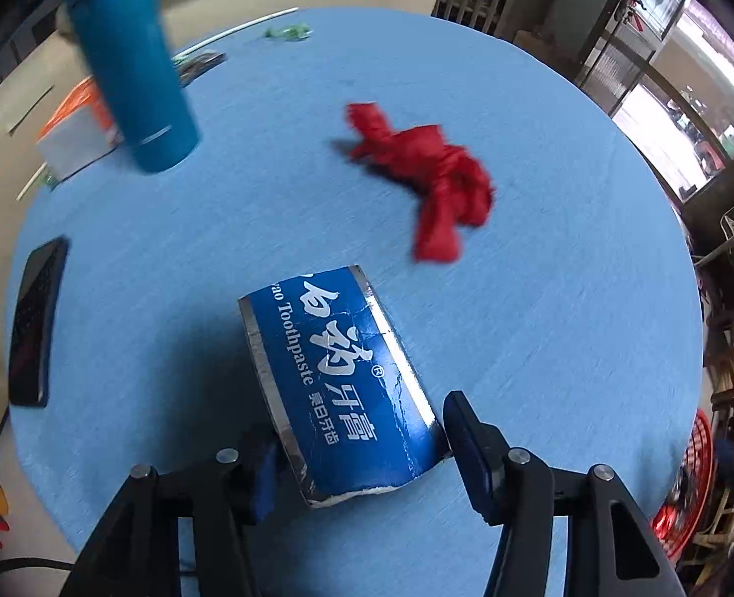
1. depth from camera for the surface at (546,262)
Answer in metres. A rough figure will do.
Around 0.17 metres
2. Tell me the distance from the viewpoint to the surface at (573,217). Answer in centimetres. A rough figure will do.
Around 19 centimetres
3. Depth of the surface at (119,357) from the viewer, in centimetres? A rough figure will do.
Around 13 centimetres
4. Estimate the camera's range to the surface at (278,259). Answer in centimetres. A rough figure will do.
Around 16 centimetres
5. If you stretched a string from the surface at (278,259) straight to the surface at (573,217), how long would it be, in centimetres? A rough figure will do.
Around 21 centimetres
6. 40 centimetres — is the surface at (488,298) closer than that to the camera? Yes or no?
Yes
